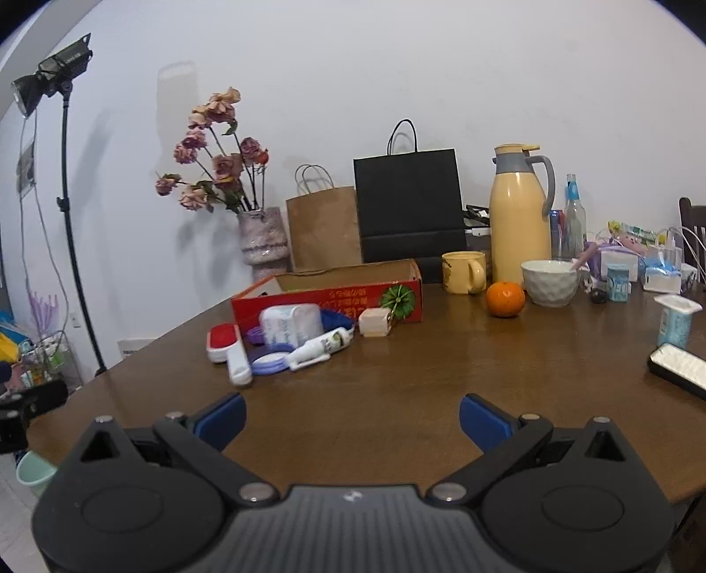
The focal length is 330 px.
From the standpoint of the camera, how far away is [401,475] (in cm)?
22.0

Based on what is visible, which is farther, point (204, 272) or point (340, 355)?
point (204, 272)

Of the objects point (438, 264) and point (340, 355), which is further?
point (438, 264)

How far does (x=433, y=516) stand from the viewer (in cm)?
4.9

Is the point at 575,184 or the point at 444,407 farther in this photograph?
the point at 575,184

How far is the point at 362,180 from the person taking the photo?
75.2 cm

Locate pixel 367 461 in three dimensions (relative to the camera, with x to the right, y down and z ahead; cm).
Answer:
(1.0, 11.2, 24.0)

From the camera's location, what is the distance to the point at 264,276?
0.87 metres

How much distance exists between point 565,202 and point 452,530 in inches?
38.75

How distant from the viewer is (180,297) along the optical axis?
1.09m

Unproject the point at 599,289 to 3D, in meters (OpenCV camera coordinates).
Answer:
(0.479, -0.057, 0.511)

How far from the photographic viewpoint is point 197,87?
823mm

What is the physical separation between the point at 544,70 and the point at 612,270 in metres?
0.65

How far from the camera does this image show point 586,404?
0.807ft

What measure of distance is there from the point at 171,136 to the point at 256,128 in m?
0.36

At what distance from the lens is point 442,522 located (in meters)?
0.05

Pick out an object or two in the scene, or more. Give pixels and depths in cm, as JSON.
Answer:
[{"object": "wooden cube", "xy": [374, 322], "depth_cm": 48.6}, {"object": "open red cardboard box", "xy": [327, 295], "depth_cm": 52.8}, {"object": "brown wooden table", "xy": [397, 388], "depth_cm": 34.2}, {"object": "yellow thermos", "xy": [521, 216], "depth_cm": 57.7}, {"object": "red-and-white brush", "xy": [227, 348], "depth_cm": 45.3}, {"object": "yellow mug", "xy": [463, 272], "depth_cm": 63.8}]

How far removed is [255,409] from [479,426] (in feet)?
0.91
